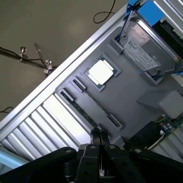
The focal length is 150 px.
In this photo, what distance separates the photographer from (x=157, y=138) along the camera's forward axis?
25.5cm

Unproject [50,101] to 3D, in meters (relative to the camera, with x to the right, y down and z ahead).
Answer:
(-0.094, 0.022, 0.343)

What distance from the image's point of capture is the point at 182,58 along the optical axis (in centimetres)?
18.0

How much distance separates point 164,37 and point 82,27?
1142 millimetres

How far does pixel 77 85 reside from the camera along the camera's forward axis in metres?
0.310

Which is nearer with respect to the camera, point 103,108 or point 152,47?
point 152,47

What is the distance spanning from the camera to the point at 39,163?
8.6 cm

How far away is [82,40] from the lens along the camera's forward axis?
1.214m

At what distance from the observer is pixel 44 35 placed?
48.31 inches

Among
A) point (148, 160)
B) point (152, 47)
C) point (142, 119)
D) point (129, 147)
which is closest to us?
point (148, 160)

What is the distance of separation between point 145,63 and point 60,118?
21.5 cm

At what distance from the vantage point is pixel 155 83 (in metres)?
0.289

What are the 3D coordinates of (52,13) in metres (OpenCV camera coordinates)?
(-0.326, -0.647, 1.228)

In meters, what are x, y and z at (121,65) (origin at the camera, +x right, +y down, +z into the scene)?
(0.066, -0.057, 0.328)

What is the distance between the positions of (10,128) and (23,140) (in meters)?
0.043

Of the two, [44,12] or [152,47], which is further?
[44,12]

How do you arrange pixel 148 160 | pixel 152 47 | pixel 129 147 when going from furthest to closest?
pixel 129 147
pixel 152 47
pixel 148 160

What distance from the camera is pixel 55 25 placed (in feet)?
4.020

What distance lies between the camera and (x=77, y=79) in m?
0.309

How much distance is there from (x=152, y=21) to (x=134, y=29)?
32 millimetres

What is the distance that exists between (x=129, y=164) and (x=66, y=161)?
4.0 cm

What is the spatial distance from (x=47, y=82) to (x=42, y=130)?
11.2 centimetres
